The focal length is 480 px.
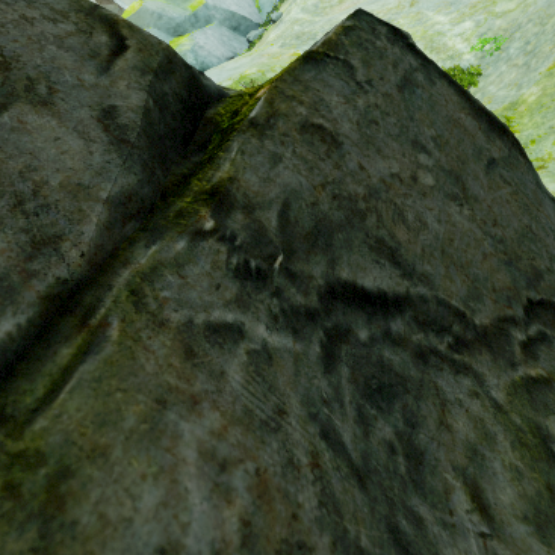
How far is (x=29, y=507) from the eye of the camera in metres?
0.62

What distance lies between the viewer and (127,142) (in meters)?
1.07

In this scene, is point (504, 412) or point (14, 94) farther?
point (504, 412)

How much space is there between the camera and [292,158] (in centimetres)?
136

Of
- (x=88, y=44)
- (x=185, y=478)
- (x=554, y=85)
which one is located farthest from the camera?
(x=554, y=85)

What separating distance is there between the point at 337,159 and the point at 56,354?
101cm

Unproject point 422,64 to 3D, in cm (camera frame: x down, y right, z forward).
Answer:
(-90, 60, 201)

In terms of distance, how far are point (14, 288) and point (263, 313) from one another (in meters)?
0.50

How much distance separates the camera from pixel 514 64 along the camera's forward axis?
10.6 metres

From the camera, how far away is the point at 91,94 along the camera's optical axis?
1088 mm

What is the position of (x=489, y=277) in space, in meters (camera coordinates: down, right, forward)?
(-0.02, 0.65, 1.64)

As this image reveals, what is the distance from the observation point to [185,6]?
87.7ft

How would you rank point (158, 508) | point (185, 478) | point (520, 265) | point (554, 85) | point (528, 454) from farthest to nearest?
point (554, 85) → point (520, 265) → point (528, 454) → point (185, 478) → point (158, 508)

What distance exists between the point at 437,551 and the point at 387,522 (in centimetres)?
11

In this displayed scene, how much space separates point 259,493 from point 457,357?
833mm

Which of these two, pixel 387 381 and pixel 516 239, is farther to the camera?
pixel 516 239

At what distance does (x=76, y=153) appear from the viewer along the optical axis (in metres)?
0.99

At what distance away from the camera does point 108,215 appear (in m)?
0.97

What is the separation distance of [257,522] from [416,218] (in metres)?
1.07

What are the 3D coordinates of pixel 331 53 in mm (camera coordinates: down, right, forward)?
(-814, 194, 1694)

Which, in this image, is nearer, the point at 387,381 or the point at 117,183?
the point at 117,183

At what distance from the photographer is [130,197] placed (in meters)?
1.04

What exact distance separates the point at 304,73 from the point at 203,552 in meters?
1.41
